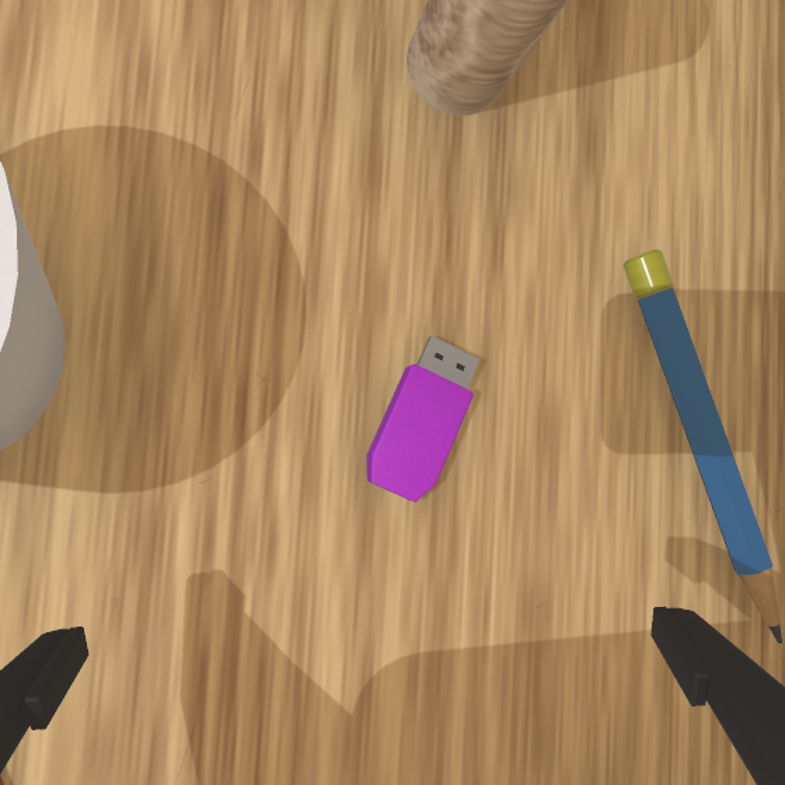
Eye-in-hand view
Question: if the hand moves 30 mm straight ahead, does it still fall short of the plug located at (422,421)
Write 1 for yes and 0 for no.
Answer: 1

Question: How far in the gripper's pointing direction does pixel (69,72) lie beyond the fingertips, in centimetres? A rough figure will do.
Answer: ~8 cm

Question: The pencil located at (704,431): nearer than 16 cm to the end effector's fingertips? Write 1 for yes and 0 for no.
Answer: 1

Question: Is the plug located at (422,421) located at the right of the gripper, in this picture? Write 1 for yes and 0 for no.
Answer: 1

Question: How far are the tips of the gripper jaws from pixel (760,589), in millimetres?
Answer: ~122 mm

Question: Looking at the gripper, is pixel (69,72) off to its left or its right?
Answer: left

